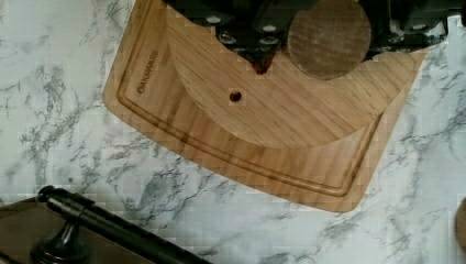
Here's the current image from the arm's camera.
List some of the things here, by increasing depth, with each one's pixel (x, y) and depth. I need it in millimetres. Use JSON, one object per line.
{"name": "black metal handle", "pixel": [155, 249], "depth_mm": 296}
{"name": "wooden cutting board", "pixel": [144, 88], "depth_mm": 367}

